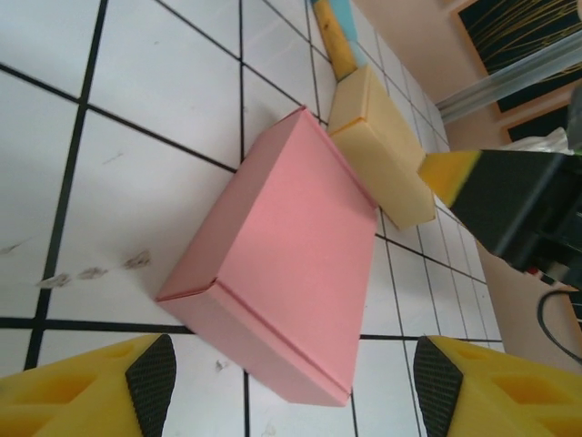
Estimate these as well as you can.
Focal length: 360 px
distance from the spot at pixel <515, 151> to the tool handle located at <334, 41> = 11.1 in
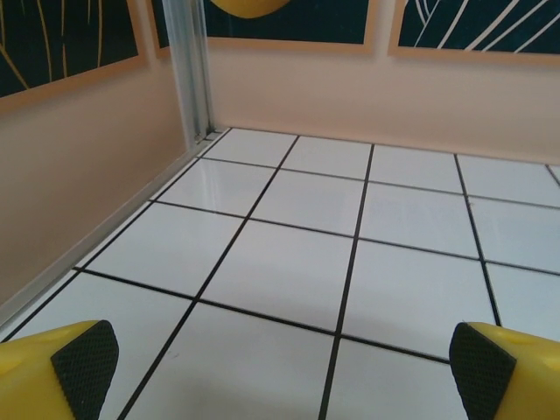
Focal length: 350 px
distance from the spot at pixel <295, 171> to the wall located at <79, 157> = 8.7 in
